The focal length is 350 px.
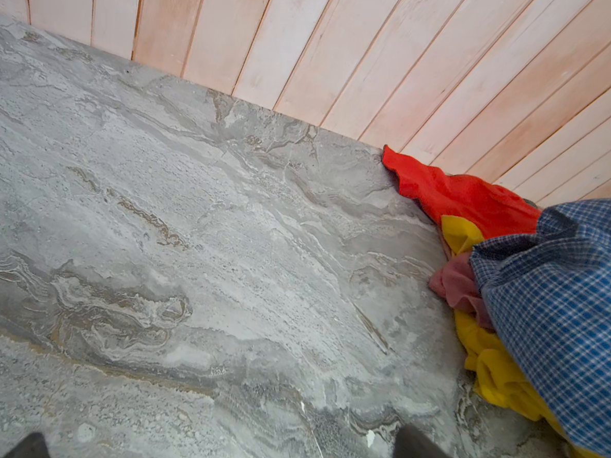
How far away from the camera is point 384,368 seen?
0.34 metres

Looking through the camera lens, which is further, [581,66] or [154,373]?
[581,66]

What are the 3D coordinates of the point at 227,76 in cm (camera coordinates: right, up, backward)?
(-10.5, 18.7, -45.4)

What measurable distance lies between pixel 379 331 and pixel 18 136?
36.9 cm

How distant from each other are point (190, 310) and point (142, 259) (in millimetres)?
55

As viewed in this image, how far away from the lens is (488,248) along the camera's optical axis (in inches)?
16.28

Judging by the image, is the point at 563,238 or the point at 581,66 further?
the point at 581,66

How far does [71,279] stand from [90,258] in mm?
21

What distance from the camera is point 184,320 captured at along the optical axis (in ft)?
0.82

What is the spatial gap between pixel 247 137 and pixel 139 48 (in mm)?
169

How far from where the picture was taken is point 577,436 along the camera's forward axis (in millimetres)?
291

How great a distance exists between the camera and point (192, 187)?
32.6 centimetres

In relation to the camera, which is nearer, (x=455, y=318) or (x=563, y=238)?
(x=563, y=238)

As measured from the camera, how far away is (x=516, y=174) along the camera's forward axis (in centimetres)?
70.2

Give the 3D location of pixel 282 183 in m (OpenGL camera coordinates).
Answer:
(-0.029, 0.048, -0.401)

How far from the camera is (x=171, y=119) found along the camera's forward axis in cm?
36.3

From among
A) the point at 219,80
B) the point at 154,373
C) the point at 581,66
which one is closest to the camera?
the point at 154,373

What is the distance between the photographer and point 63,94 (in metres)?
0.30

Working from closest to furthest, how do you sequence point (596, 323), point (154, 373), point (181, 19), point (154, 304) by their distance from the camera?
point (154, 373), point (154, 304), point (596, 323), point (181, 19)

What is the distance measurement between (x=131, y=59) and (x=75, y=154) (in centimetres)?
19.0

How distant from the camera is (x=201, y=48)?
1.386ft

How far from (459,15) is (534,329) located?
346mm

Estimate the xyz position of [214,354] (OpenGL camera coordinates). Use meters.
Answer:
(-0.069, -0.089, -0.250)
